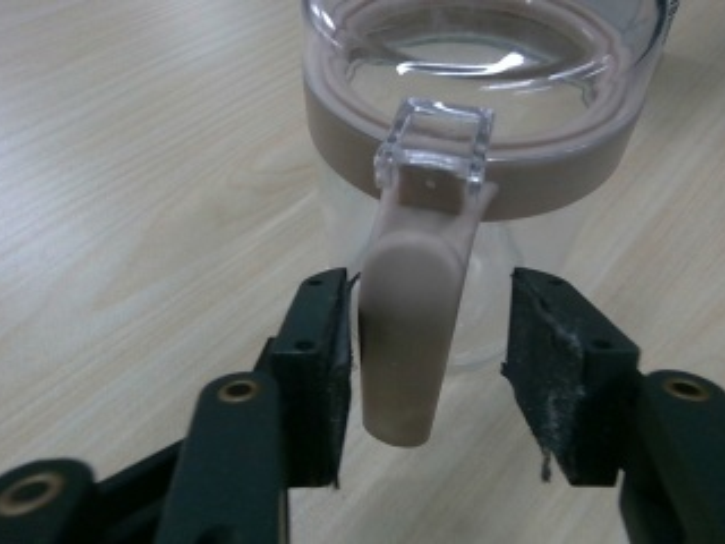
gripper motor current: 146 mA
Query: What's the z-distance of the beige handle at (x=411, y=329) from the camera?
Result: Somewhere near 80 millimeters.
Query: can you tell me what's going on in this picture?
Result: a robot gripper with two open fingers is positioned around the latch or handle of a clear container sitting on a light wood-look surface.
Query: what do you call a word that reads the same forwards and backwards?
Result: a word like that is called a palindrome.
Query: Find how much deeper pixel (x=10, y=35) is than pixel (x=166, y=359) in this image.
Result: Around 140 millimeters, I think.
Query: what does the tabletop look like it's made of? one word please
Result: wood
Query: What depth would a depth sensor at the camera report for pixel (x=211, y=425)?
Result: 64 millimeters.
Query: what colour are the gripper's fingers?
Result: black or very dark
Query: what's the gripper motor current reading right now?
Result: the gripper motor current is 146 mA.
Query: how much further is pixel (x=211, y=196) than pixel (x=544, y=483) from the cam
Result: 78 millimeters.
